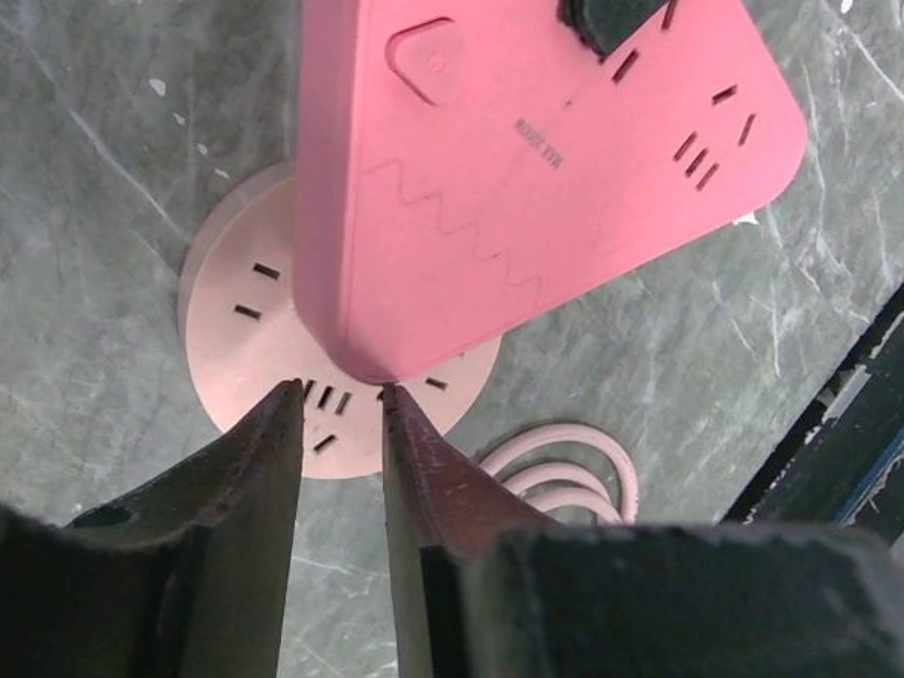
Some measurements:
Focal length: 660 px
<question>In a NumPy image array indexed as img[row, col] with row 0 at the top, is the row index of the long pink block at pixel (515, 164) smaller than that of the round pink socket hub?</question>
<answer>yes</answer>
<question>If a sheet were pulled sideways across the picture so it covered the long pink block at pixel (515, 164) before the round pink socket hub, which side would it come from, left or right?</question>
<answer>right</answer>
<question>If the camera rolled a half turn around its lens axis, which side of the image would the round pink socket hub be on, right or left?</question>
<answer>right</answer>
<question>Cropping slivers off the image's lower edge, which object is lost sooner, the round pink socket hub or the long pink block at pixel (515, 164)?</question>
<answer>the round pink socket hub</answer>
